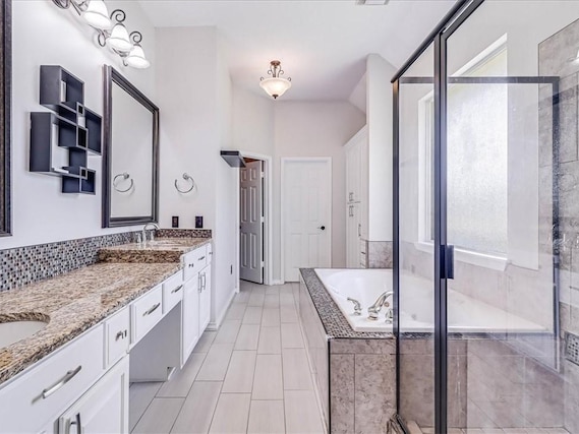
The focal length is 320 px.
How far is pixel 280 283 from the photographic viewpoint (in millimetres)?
4944

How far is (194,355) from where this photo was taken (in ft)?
8.14

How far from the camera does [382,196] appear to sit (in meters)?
3.59

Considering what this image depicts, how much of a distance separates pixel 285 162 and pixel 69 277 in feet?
12.4

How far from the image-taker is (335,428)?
160 cm

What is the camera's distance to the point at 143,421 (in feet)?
5.57

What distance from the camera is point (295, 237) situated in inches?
198

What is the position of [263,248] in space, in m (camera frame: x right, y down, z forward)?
(-0.42, 0.49, 4.90)

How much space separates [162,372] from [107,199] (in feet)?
3.96

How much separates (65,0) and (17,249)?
1315mm

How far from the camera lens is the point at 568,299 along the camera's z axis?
1.39 meters

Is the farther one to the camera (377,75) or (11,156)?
(377,75)

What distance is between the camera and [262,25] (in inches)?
118

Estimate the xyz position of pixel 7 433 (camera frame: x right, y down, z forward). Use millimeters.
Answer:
(-577, 444, 629)

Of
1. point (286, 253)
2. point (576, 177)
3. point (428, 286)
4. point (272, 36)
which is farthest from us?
point (286, 253)

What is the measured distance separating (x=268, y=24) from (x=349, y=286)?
103 inches

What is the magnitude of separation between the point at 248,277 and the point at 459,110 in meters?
4.12

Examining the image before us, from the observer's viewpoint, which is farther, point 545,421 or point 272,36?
point 272,36

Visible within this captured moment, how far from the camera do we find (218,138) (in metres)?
3.11

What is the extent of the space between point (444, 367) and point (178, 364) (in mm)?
1555

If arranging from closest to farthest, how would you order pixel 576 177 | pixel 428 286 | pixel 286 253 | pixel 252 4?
pixel 576 177, pixel 428 286, pixel 252 4, pixel 286 253

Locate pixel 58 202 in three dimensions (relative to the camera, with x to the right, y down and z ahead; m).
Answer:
(-1.21, -0.07, 1.62)

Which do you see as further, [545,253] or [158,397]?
[158,397]
